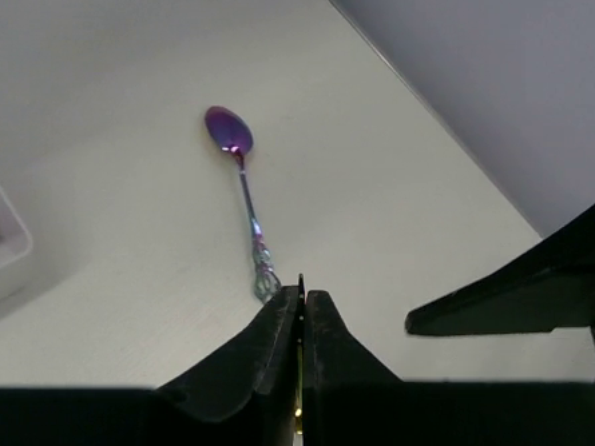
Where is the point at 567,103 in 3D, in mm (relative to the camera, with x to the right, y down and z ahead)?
(306, -136, 578)

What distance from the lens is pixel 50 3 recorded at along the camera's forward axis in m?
0.480

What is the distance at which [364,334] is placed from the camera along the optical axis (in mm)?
480

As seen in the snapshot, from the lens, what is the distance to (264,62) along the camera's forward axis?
1.834ft

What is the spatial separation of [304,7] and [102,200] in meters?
0.344

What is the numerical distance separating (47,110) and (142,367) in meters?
0.226

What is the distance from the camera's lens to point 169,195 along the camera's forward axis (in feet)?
1.493

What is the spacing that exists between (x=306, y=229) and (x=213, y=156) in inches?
4.31

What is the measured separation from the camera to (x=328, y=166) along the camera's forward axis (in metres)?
0.540

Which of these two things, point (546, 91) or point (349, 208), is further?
point (546, 91)

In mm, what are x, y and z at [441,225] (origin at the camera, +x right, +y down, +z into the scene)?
(161, 2, 574)

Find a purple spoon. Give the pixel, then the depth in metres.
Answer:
(229, 130), 0.486 metres

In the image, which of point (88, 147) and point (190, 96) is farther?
point (190, 96)

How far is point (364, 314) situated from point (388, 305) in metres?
0.031

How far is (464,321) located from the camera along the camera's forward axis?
0.640 feet

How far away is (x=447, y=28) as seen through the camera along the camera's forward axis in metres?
0.620

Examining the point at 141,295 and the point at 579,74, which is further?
the point at 579,74

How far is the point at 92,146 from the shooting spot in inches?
17.48
